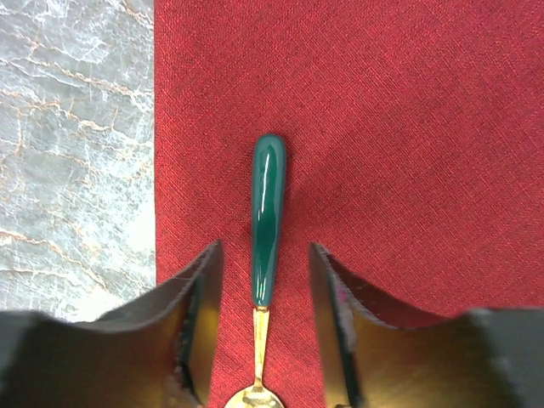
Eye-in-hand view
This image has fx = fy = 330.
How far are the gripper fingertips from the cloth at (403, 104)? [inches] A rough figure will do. Right now, the cloth at (403, 104) is 4 in from the gripper tips.
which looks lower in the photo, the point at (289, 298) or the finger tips The point at (289, 298) is lower in the photo.
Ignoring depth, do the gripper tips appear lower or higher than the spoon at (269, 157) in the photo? In the photo, the gripper tips appear lower than the spoon at (269, 157).
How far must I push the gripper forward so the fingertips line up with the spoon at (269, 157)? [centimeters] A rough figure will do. The fingertips would draw even with the spoon at (269, 157) after a forward move of 3 cm.
